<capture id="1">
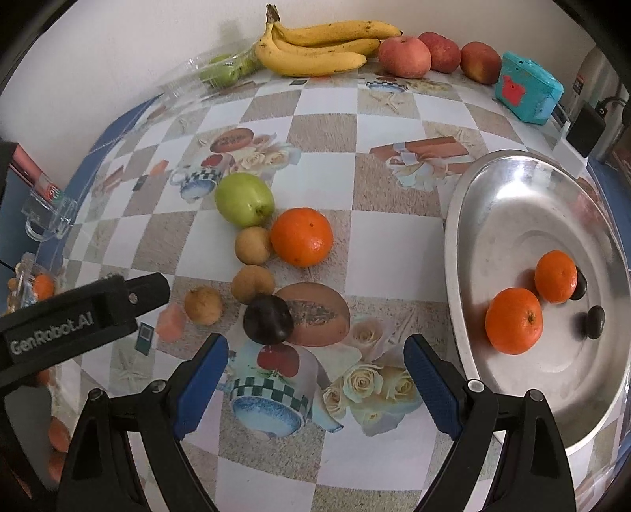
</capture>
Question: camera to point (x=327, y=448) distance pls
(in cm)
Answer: 11.3 cm

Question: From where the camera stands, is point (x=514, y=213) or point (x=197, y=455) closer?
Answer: point (x=197, y=455)

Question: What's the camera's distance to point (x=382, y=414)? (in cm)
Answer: 11.5 cm

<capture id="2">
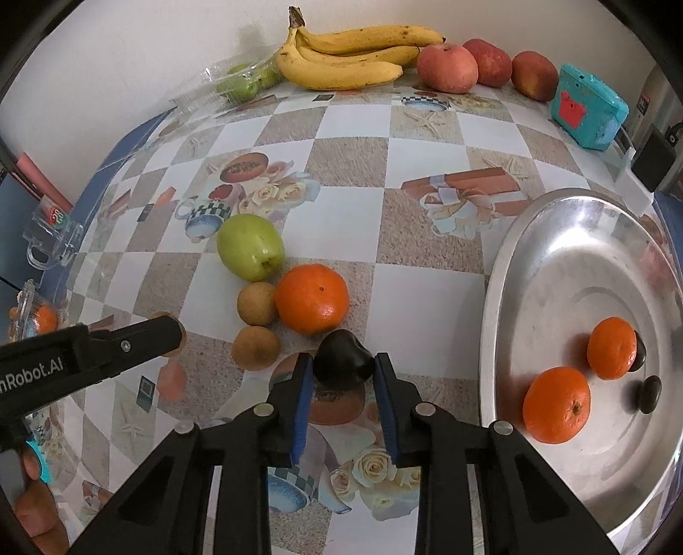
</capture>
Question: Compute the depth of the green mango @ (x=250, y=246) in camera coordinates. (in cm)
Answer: 13.4 cm

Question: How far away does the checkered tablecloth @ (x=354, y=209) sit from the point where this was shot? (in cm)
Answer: 16.9 cm

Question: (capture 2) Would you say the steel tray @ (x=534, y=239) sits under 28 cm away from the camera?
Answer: yes

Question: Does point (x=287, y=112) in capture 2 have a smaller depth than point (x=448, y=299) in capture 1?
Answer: no

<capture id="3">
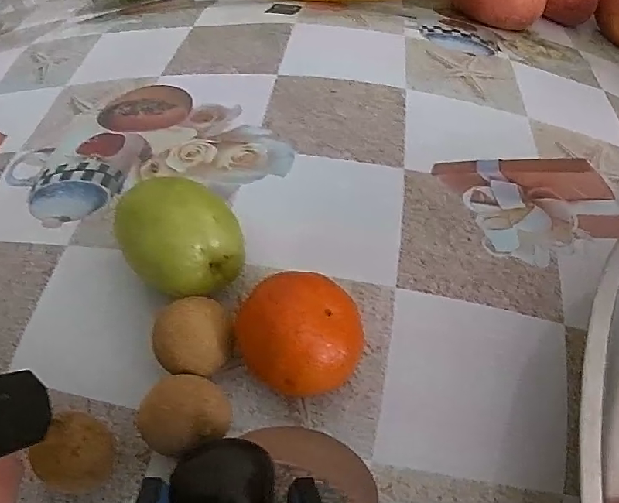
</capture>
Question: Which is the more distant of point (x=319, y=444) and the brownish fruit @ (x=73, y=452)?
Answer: point (x=319, y=444)

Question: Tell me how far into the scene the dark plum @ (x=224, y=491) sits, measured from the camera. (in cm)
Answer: 10.3 cm

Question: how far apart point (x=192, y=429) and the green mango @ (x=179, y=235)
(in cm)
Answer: 5.8 cm

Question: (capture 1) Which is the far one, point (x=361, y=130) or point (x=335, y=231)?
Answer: point (x=361, y=130)

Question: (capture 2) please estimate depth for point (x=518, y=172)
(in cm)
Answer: 15.9 cm

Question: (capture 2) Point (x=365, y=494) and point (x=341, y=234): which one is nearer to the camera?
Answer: point (x=365, y=494)

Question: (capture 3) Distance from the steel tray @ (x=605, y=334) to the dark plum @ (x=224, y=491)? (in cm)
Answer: 11.7 cm

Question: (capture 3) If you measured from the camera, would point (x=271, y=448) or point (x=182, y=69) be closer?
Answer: point (x=271, y=448)

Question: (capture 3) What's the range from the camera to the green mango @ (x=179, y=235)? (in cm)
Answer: 14.0 cm

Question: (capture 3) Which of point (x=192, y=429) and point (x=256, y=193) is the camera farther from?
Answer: point (x=256, y=193)

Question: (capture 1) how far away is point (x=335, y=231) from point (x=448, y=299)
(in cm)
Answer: 8.7 cm

